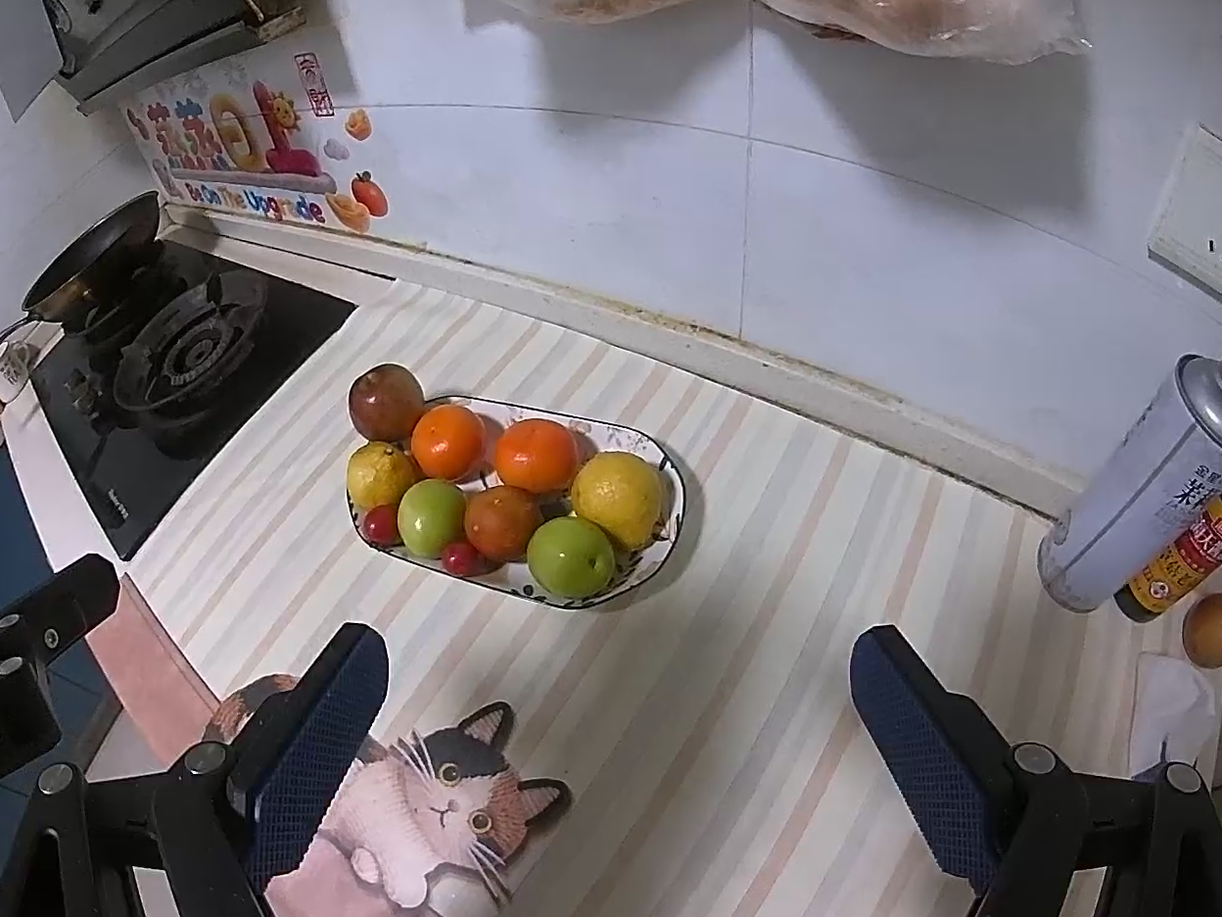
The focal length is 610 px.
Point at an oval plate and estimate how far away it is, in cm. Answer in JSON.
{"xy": [634, 567], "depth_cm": 42.1}
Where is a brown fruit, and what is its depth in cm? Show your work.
Position in the image: (503, 519)
Endpoints: (480, 552), (517, 488)
Span in pixels = sqrt((517 - 480)**2 + (552 - 488)**2) = 74 px
Actual span ~ 5.2 cm
Distance = focal length * actual span / span in pixels = 610 * 5.2 / 74 = 42.9 cm
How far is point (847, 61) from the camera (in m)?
0.27
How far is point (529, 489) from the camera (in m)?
0.44
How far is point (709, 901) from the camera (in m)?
0.30
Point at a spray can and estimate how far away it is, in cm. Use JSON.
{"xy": [1129, 501], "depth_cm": 28.5}
